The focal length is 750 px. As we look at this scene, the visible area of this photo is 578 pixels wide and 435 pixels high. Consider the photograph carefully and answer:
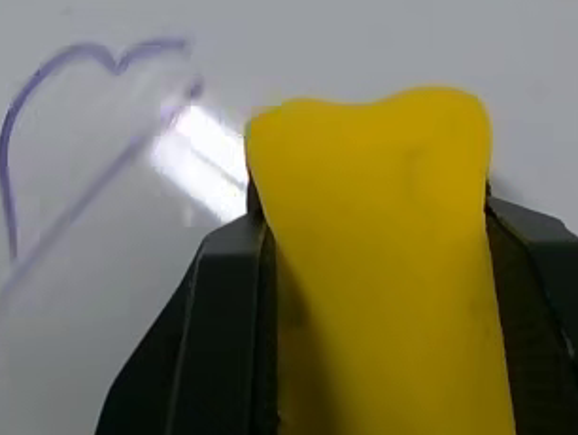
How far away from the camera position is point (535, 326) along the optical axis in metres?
0.077

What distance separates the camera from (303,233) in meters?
0.095

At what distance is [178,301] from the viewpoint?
8.1 centimetres

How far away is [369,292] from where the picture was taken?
90 mm

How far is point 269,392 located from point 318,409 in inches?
0.77

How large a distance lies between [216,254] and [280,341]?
1.6 centimetres

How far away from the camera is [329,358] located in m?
0.089

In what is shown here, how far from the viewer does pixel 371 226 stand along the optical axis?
0.094 metres

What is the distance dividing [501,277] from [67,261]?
0.269 feet

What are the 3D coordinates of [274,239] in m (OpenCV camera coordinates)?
(-0.002, 0.003, 0.095)

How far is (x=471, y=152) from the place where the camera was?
10.0 centimetres

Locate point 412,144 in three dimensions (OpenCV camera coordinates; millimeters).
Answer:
(17, -10, 101)

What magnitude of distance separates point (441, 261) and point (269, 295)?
22mm

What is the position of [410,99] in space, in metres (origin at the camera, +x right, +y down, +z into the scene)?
(0.017, -0.017, 0.105)

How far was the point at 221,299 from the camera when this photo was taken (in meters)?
0.076

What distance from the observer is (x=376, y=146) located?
3.97 inches

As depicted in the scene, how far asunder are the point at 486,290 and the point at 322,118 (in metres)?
0.033

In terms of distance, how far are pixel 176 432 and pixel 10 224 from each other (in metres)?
0.091
